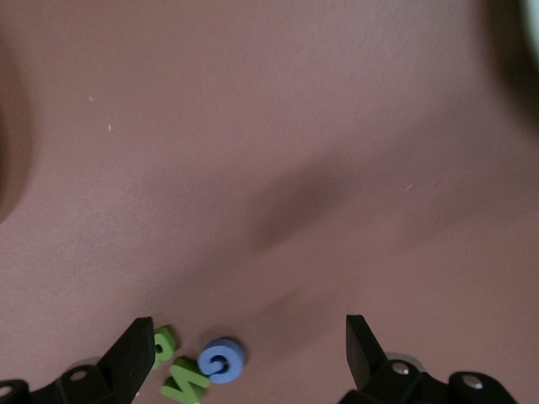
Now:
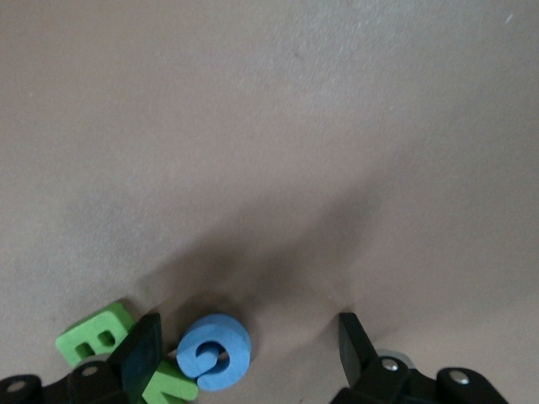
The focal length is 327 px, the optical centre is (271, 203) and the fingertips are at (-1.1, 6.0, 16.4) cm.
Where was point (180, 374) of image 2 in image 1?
[199, 372]
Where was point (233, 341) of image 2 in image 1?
[232, 356]
